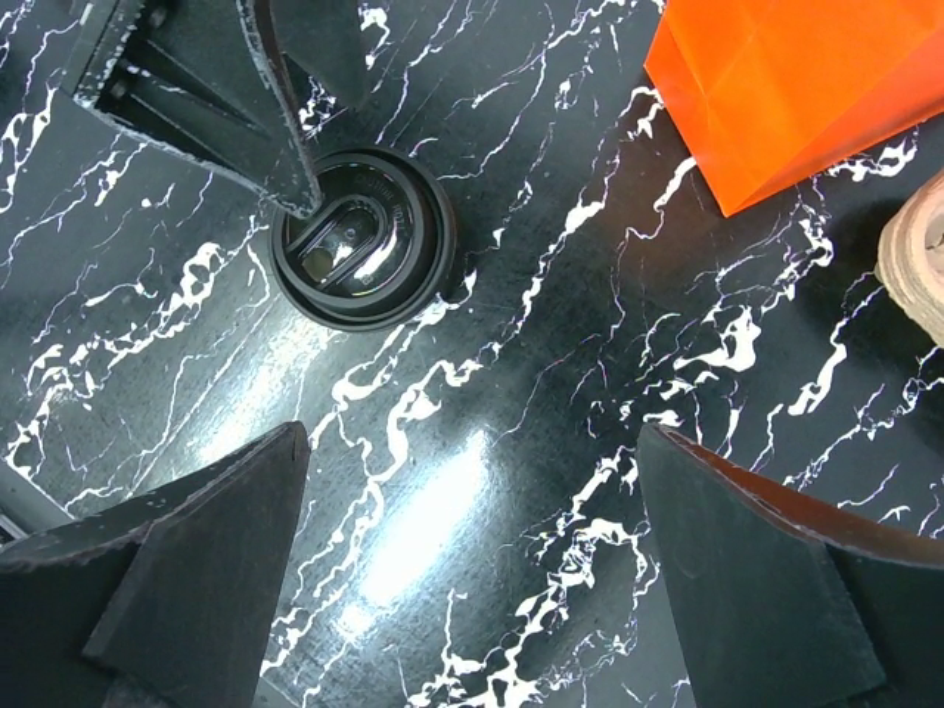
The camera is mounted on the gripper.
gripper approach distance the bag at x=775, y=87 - 18 cm
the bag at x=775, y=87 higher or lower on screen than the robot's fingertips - higher
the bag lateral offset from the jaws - right by 14 cm
